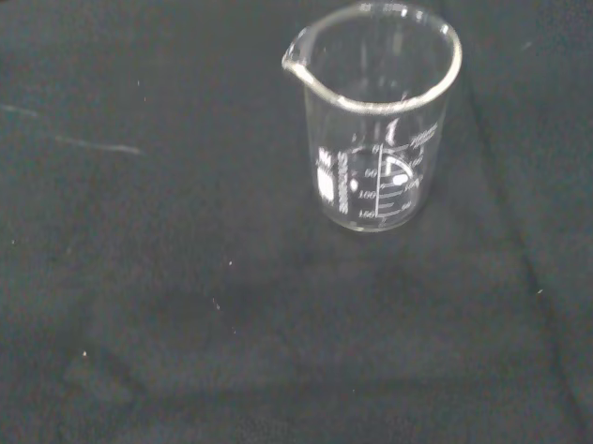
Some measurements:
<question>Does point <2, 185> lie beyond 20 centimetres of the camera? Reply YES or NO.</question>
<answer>YES</answer>
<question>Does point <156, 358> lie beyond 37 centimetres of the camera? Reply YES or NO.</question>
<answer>NO</answer>
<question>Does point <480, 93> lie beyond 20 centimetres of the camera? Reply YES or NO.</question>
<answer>YES</answer>
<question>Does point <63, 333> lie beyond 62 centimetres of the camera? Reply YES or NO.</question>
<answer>NO</answer>
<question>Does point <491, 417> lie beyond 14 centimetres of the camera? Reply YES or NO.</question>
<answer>YES</answer>
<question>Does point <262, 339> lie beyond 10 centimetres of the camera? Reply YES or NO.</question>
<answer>YES</answer>
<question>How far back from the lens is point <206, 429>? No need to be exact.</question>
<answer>about 26 centimetres</answer>
